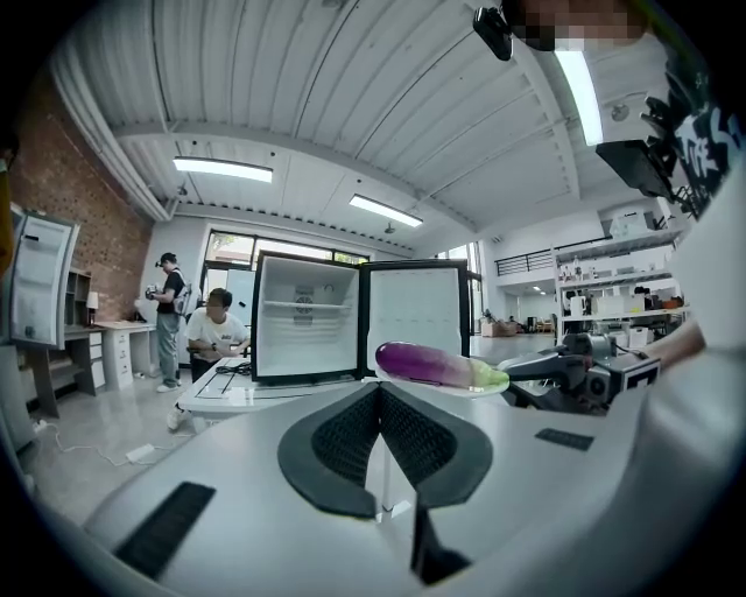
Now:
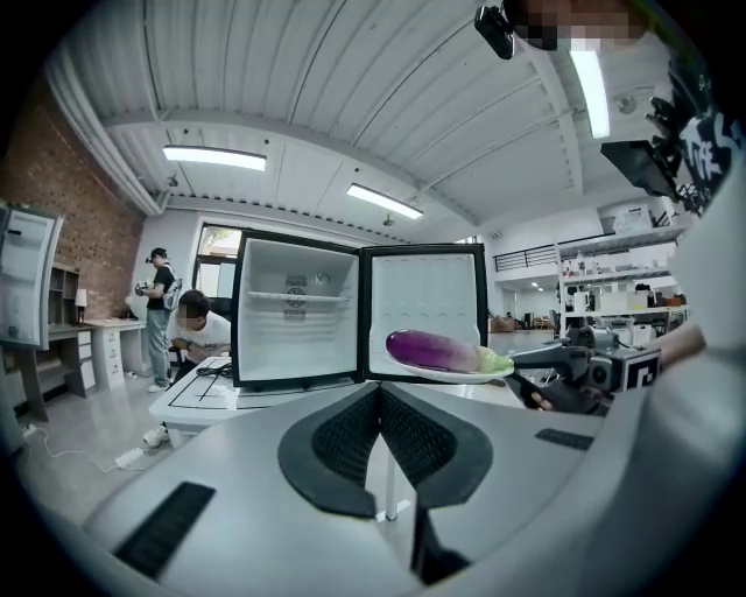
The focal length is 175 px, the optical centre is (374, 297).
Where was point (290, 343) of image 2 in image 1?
[299, 345]
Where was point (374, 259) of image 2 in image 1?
[372, 273]
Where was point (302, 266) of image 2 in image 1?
[309, 278]
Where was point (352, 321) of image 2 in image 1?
[353, 325]
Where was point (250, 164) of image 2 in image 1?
[257, 176]
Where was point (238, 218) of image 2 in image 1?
[245, 225]
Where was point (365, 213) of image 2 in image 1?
[367, 222]
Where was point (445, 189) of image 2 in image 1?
[444, 198]
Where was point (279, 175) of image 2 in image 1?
[284, 186]
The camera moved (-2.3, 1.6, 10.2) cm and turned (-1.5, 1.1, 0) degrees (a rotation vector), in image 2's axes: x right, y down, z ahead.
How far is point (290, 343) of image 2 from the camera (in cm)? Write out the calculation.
In image 1: (299, 345)
Lens distortion: small
With the camera's turn undone = (299, 345) rotated by (1.5, -1.1, 0) degrees = (296, 340)
Parallax in x = 296 − 290 = 6 px, too small to triangulate
Depth ≈ 68.6 cm
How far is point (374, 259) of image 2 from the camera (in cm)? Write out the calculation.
In image 1: (372, 273)
Lens distortion: small
With the camera's turn undone = (372, 273) rotated by (1.5, -1.1, 0) degrees = (369, 268)
Parallax in y = 268 − 259 = 9 px, too small to triangulate
Depth ≈ 59.8 cm
